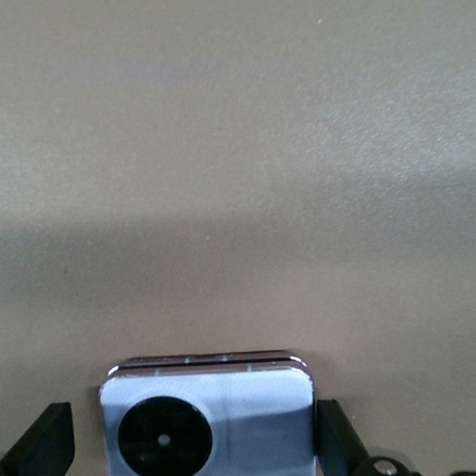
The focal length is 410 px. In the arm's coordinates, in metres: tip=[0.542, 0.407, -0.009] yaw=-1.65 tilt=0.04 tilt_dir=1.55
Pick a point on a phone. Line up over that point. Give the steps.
Phone: at (209, 432)
Where the gripper would land: (195, 408)
Error right in the picture: about 0.008 m
Error up in the picture: about 0.004 m
Picture right, in the arm's axes = (cos(yaw), sin(yaw)) = (cos(-1.65), sin(-1.65)) = (-0.079, -0.997)
Picture up, in the arm's axes = (-sin(yaw), cos(yaw)) = (0.997, -0.079)
Move = error right * picture right + error up * picture up = 0.008 * (-0.079, -0.997) + 0.004 * (0.997, -0.079) = (0.003, -0.008) m
Target = tip + move = (0.542, 0.407) + (0.003, -0.008) = (0.545, 0.399) m
Distance to move = sqrt(0.003^2 + (-0.008)^2) = 0.009 m
Lined up before the move (within 0.02 m)? 0.009 < 0.02, so yes
